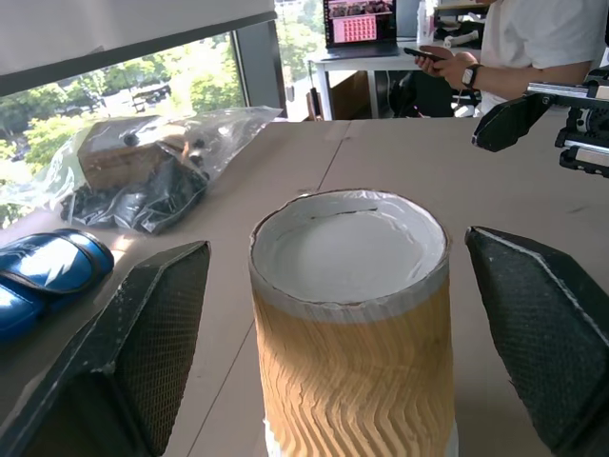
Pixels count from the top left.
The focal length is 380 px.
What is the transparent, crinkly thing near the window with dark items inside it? A clear plastic bag
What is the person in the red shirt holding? The person's shirt is white, not red, and they are holding a phone.
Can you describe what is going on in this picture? A cup-like object with a rippled side stands on a table between two dark gripper fingers. A clear plastic bag and a shiny blue item lie on the left side of the table, next to a window with trees outside. In the background, someone in a white shirt is holding a phone near a desk with a laptop.
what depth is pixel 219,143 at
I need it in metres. About 0.596 m.
